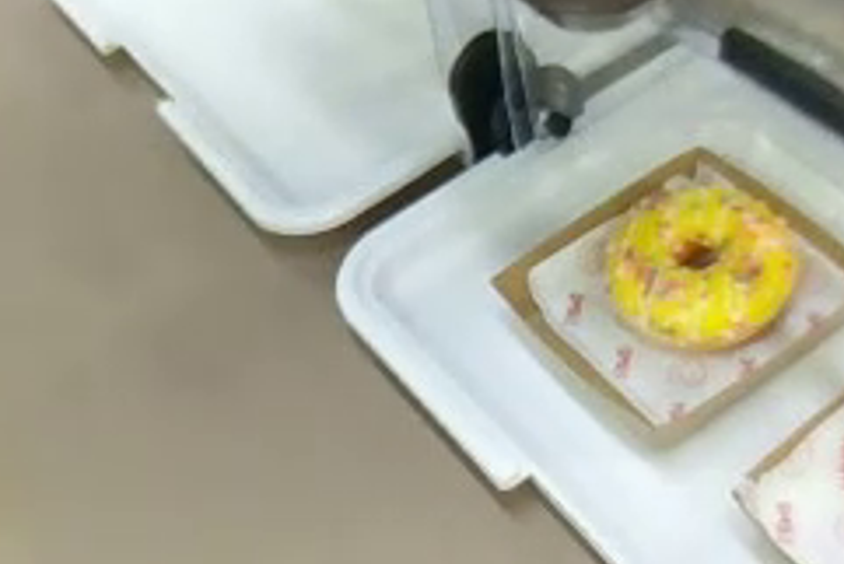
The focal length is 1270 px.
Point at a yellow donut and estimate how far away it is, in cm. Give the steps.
Position in the image: (702, 260)
Edges: (607, 267), (796, 267)
Size in pixels = 796 - 607 = 189 px
Actual size ~ 9.4 cm
Distance = focal length * actual size / size in pixels = 1270 * 9.4 / 189 = 63.2 cm
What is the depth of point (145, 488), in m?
0.65
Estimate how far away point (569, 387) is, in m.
0.60
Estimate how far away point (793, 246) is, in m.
0.59
